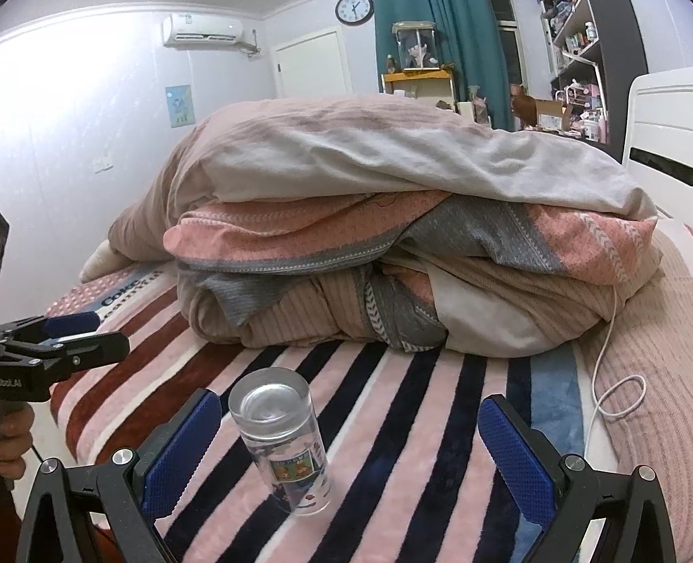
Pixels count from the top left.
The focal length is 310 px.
Query: Give the pixel coordinates of a striped blanket.
Result: (397, 414)
